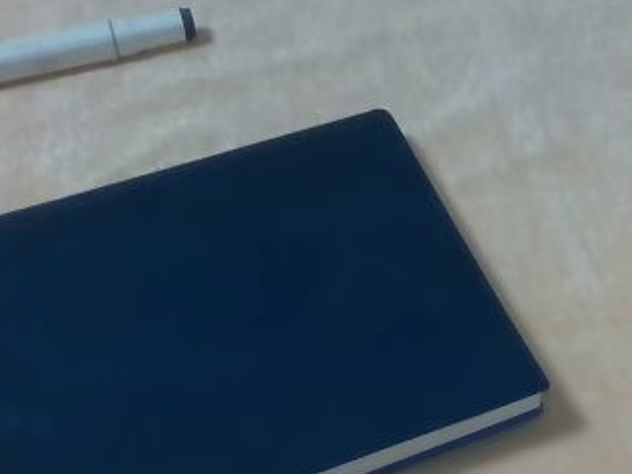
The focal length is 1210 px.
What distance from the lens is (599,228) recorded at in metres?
0.469

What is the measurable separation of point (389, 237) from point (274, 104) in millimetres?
102

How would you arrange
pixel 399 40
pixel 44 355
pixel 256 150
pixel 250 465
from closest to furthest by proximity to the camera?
pixel 250 465 < pixel 44 355 < pixel 256 150 < pixel 399 40

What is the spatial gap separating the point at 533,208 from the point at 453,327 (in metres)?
0.080

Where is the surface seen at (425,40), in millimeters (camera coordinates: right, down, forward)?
(49, -89, 543)

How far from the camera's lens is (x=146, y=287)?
0.440 metres

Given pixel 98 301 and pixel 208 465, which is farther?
pixel 98 301

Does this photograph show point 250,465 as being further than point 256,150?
No

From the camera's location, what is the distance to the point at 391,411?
402mm

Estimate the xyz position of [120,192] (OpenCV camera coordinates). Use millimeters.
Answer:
(-75, -17, 473)

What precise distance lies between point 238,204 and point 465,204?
0.296ft

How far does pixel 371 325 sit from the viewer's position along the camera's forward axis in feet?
1.391

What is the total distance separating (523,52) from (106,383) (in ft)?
0.789

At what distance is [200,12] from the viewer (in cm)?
56.1

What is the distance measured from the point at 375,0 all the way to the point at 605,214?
15.9 centimetres

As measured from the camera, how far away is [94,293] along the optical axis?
1.443ft

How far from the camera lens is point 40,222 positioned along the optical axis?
465 mm

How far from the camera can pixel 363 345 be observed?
1.374 feet

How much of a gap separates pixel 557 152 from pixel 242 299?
0.151 m

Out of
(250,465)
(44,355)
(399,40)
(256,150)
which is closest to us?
(250,465)

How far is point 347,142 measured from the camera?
483 millimetres

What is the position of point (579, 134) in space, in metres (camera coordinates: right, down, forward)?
(0.110, -0.043, 0.501)

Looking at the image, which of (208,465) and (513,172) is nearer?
(208,465)
